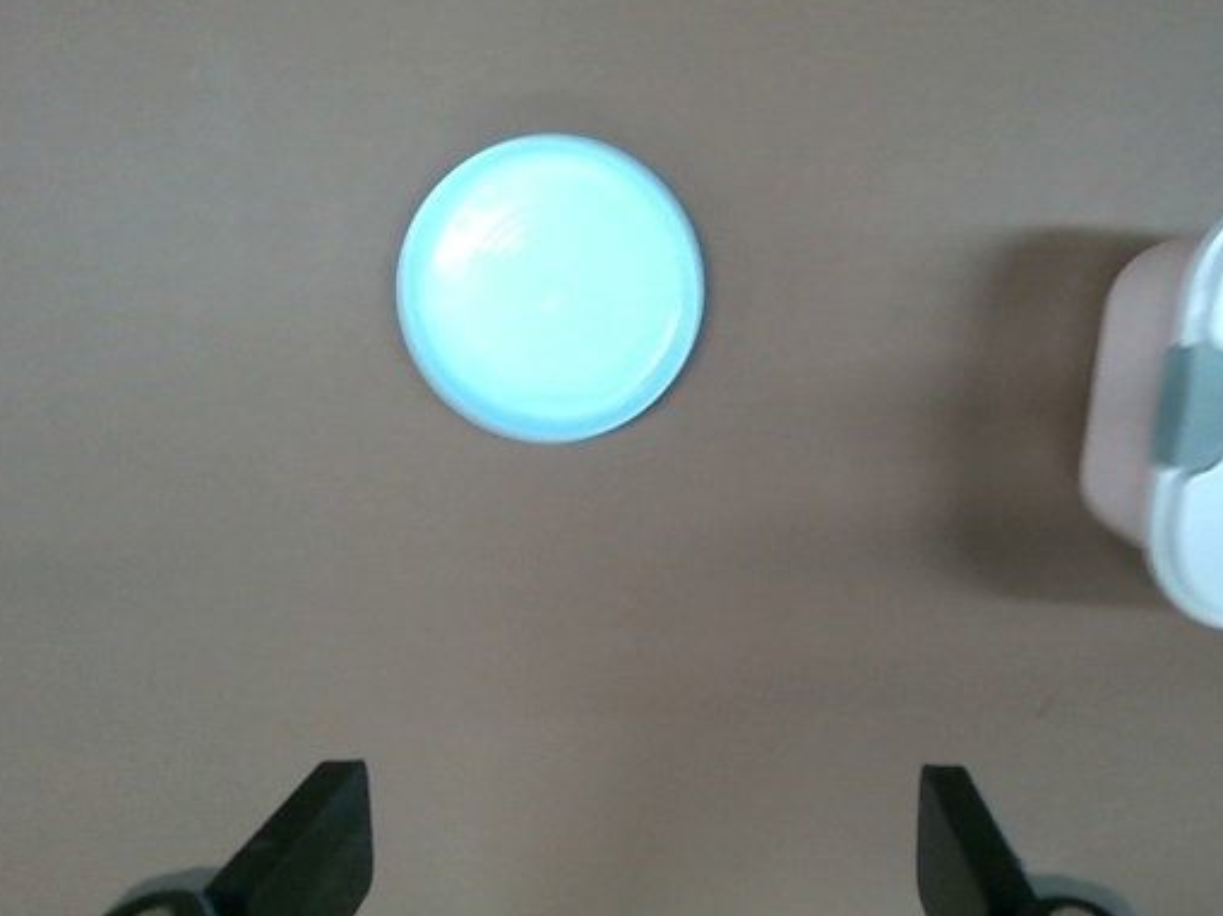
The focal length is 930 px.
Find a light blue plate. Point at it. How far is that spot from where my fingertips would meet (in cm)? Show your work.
Where the fingertips would meet: pixel (643, 817), depth ≈ 16.4 cm
Light blue plate: pixel (546, 280), depth ≈ 58.5 cm
Ahead = object depth - fingertip depth = 58.5 - 16.4 = 42.1 cm
Right of the fingertips ≈ -8.7 cm
Down from the fingertips ≈ -17.8 cm
Distance = sqrt(ahead^2 + right^2 + down^2) = sqrt(42.1^2 + (-8.7)^2 + (-17.8)^2) = 46.5 cm
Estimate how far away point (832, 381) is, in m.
0.619
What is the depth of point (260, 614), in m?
0.615
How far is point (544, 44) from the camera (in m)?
0.567
